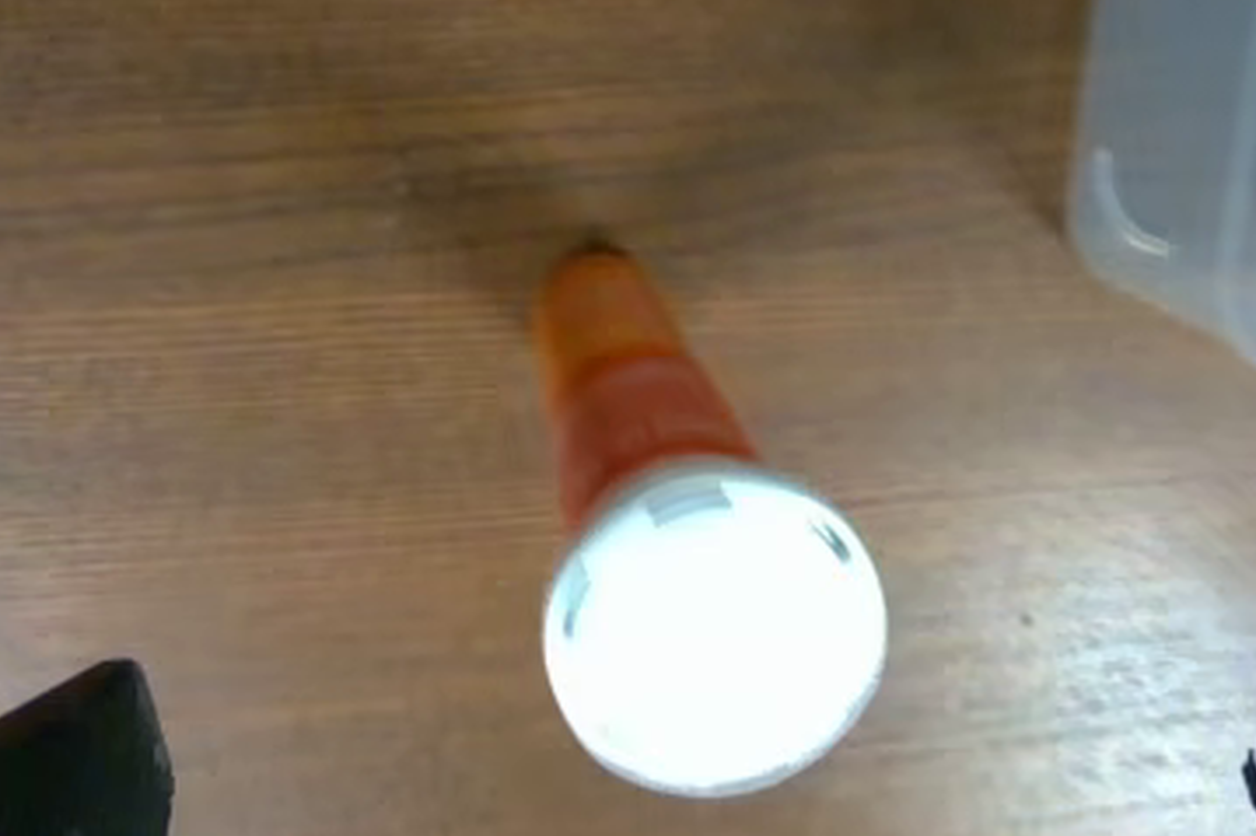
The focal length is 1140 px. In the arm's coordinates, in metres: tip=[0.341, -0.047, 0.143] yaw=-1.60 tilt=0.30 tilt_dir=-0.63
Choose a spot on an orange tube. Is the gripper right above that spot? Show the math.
Orange tube: at (638, 407)
Where the gripper would land: (684, 631)
Gap right in the picture ~ 0.000 m
Gap up in the picture ~ 0.012 m
Picture right, in the arm's axes = (cos(yaw), sin(yaw)) = (cos(-1.60), sin(-1.60)) = (-0.029, -1.000)
Picture up, in the arm's axes = (-sin(yaw), cos(yaw)) = (1.000, -0.029)
Move = gap right * picture right + gap up * picture up = 0.000 * (-0.029, -1.000) + 0.012 * (1.000, -0.029) = (0.012, 0.000) m
Target = tip + move = (0.341, -0.047) + (0.012, 0.000) = (0.353, -0.047) m
Distance to move = sqrt(0.012**2 + 0.000**2) = 0.012 m
Lined up (within 0.02 m)? 0.012 < 0.02, so yes
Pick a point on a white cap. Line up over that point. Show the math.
White cap: at (715, 596)
Where the gripper would land: (684, 631)
Gap right in the picture ~ 0.003 m
Gap up in the picture ~ 0.003 m
Picture right, in the arm's axes = (cos(yaw), sin(yaw)) = (cos(-1.60), sin(-1.60)) = (-0.029, -1.000)
Picture up, in the arm's axes = (-sin(yaw), cos(yaw)) = (1.000, -0.029)
Move = gap right * picture right + gap up * picture up = 0.003 * (-0.029, -1.000) + 0.003 * (1.000, -0.029) = (0.003, -0.003) m
Target = tip + move = (0.341, -0.047) + (0.003, -0.003) = (0.344, -0.050) m
Distance to move = sqrt(0.003**2 + (-0.003)**2) = 0.004 m
Lined up before moving (within 0.02 m)? 0.004 < 0.02, so yes
